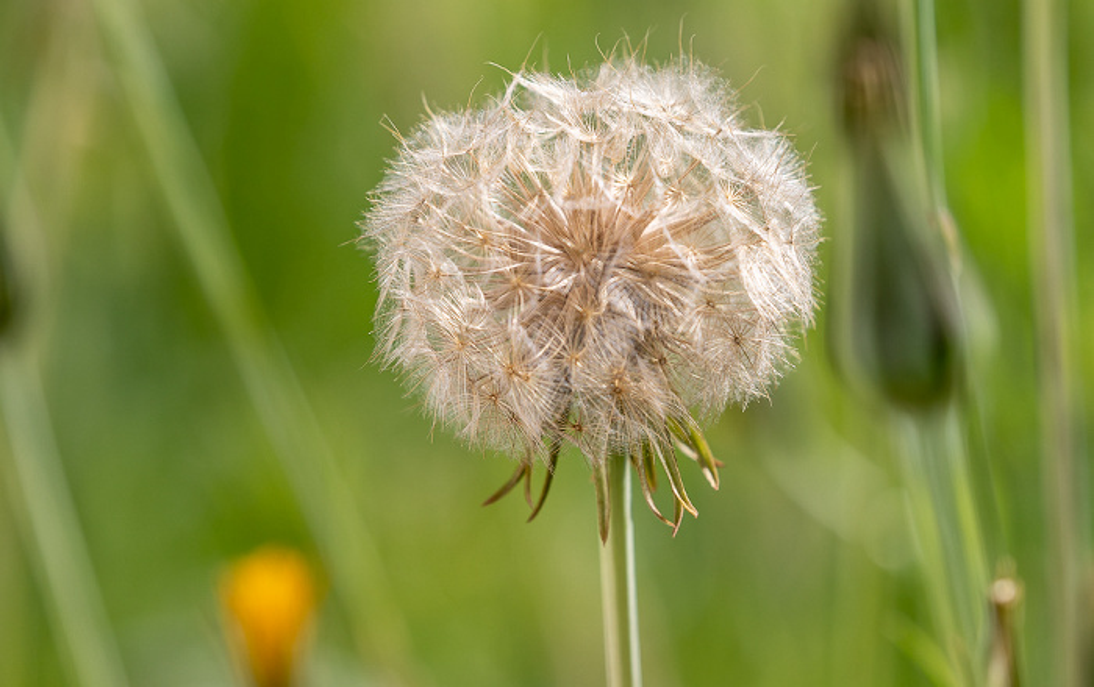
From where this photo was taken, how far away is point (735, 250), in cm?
25.8 centimeters.

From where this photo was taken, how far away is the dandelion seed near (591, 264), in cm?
25.5 centimeters.

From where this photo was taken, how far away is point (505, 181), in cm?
27.2 centimeters.

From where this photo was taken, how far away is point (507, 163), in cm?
27.0 centimeters.

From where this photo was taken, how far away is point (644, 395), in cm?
23.8 centimeters.

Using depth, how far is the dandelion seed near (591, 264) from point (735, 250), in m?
0.024 meters.

